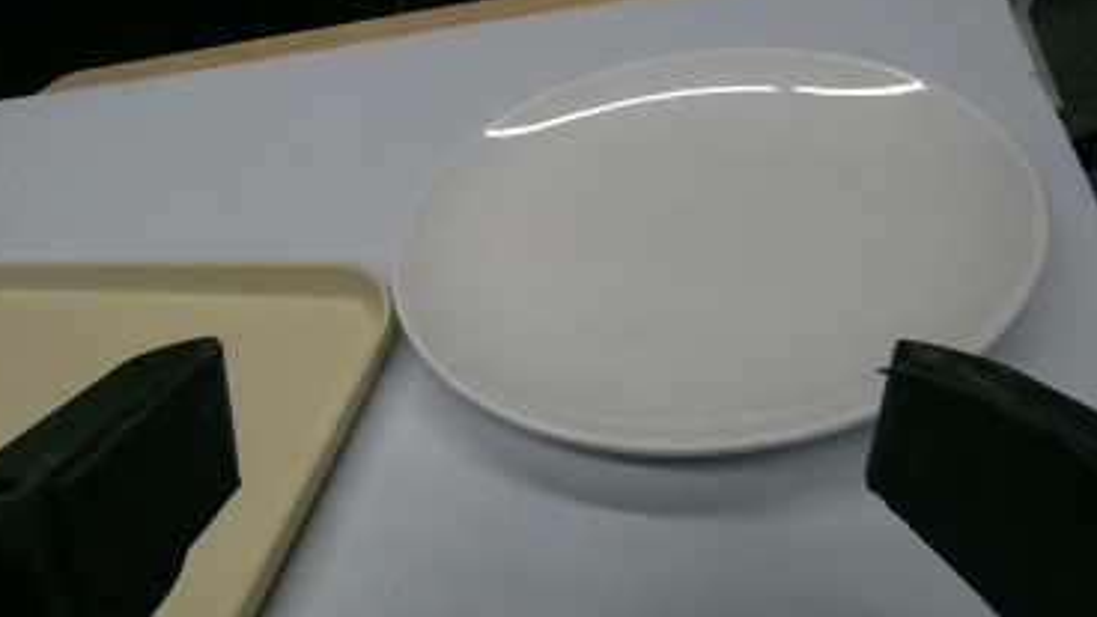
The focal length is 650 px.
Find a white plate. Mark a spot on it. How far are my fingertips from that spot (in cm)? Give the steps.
Where the fingertips would meet: at (542, 371), depth ≈ 11.2 cm
White plate: at (740, 213), depth ≈ 22.9 cm
Ahead = object depth - fingertip depth = 22.9 - 11.2 = 11.7 cm
Right of the fingertips ≈ 8.0 cm
Down from the fingertips ≈ -4.9 cm
Straight-line distance = √(ahead² + right² + down²) = √(11.7² + 8.0² + (-4.9)²) = 15.0 cm
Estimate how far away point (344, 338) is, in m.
0.241
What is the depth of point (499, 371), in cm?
19.9
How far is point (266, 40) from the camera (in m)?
0.579
